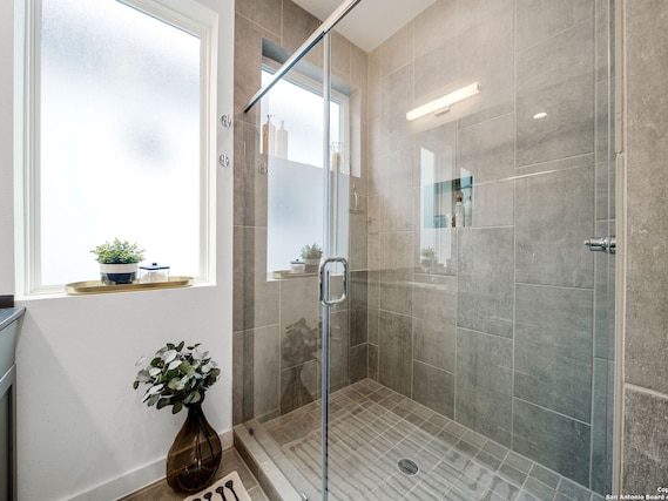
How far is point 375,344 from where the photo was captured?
1.74 meters

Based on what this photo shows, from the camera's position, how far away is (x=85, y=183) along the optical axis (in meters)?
1.15

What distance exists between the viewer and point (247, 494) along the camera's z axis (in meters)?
1.13

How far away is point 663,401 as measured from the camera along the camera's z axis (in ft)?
1.13

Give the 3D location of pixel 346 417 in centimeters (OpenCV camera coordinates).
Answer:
(7, 88, 144)

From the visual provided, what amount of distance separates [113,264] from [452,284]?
1.64m

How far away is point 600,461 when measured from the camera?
0.99 meters

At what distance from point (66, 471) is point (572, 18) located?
2.63m

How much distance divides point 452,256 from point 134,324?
1.58 m

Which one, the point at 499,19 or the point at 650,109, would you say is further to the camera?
the point at 499,19

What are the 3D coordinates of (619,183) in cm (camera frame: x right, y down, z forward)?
(41, -10, 40)

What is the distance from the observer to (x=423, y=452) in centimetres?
133

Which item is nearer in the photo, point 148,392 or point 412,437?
point 148,392

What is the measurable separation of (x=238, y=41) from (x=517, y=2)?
134cm

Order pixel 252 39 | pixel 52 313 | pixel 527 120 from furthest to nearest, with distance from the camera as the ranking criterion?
pixel 252 39
pixel 527 120
pixel 52 313

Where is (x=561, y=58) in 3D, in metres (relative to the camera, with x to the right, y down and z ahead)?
(0.95, -0.80, 1.16)

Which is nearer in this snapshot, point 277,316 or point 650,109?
point 650,109

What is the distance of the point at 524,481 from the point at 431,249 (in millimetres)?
1102

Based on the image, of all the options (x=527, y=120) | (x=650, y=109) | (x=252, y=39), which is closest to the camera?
(x=650, y=109)

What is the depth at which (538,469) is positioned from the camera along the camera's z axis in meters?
1.20

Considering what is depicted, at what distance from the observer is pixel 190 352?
128cm

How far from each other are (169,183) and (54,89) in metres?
0.52

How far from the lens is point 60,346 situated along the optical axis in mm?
1008
